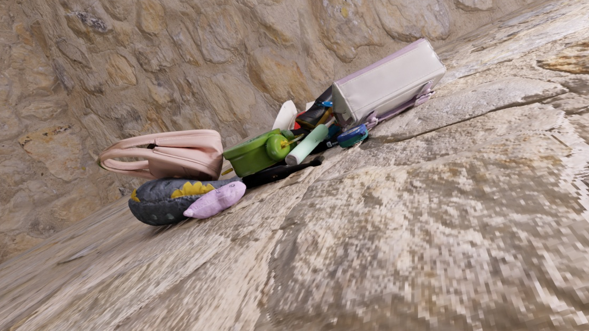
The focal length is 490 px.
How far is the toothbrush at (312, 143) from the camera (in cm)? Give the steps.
Opposite edges: (287, 165), (335, 119)
Actual size across the line of sight ≈ 12.6 cm
Size in the image = √((335 - 287)² + (165 - 119)²) = 66 px
Depth = focal length · actual size / size in the image = 490 · 12.6 / 66 = 93.5 cm
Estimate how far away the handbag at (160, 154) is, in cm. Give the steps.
Opposite edges: (98, 156), (223, 157)
Actual size across the line of sight ≈ 24.6 cm
Size in the image = √((223 - 98)² + (157 - 156)²) = 125 px
Depth = focal length · actual size / size in the image = 490 · 24.6 / 125 = 96.4 cm
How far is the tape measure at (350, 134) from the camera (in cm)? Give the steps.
Opposite edges: (338, 144), (367, 130)
Actual size across the line of sight ≈ 5.6 cm
Size in the image = √((367 - 338)² + (144 - 130)²) = 32 px
Depth = focal length · actual size / size in the image = 490 · 5.6 / 32 = 85.8 cm
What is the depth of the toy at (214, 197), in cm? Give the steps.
Opposite edges: (185, 216), (245, 184)
Actual size across the line of sight ≈ 11.5 cm
Size in the image = √((245 - 185)² + (216 - 184)²) = 68 px
Depth = focal length · actual size / size in the image = 490 · 11.5 / 68 = 82.9 cm
